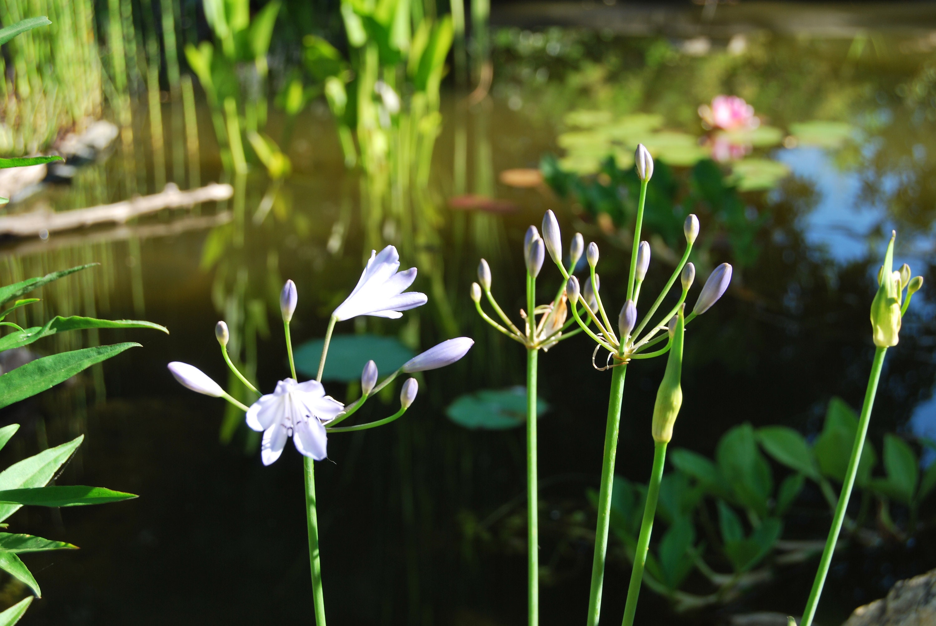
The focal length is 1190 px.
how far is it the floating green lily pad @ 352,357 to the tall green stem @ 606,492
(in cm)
About 81.0cm apart.
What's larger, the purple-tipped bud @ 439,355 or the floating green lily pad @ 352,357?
The floating green lily pad comes out bigger.
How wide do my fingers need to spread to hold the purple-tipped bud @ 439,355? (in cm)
Something like 1.0cm.
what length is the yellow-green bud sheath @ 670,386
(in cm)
It comes to about 6.3cm.
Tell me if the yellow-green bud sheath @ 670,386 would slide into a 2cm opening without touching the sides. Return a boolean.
True
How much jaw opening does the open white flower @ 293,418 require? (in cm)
Maybe 3.7cm.
